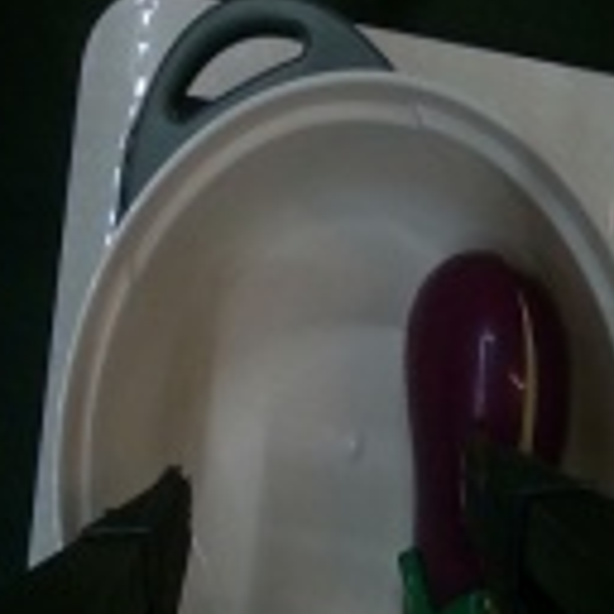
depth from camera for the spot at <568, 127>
202 millimetres
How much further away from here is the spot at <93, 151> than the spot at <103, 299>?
48 millimetres
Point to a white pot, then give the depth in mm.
<275, 328>, 189 millimetres
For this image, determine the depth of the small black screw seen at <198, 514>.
No small black screw in view, so I can't say.
